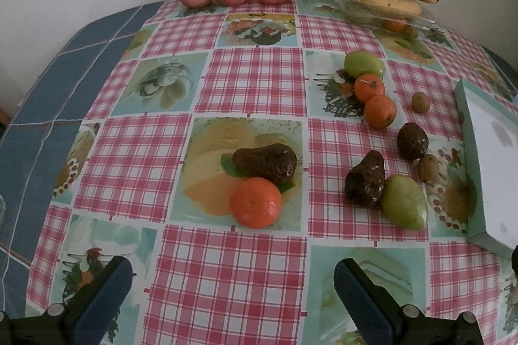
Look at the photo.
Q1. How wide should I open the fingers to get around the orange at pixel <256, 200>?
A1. 3.9 cm or so.

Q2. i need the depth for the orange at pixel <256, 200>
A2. The camera is 17.9 cm from the orange at pixel <256, 200>.

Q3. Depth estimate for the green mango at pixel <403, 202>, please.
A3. 15.5 cm or so.

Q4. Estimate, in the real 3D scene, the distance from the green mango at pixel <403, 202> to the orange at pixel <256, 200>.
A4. Around 11.9 cm.

